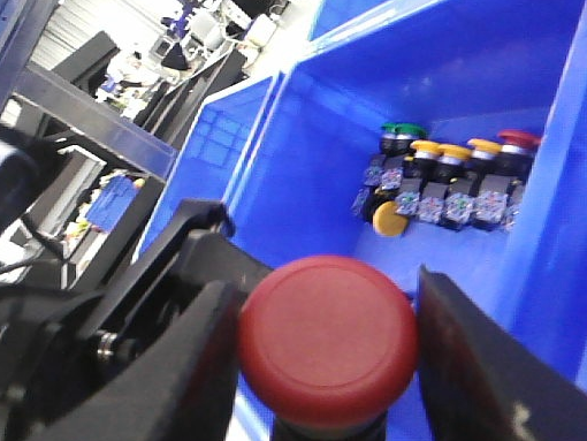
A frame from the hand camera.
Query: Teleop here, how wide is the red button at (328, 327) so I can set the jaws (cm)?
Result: Approx. 3.2 centimeters
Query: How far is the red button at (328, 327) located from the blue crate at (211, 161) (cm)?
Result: Approx. 85.5 centimeters
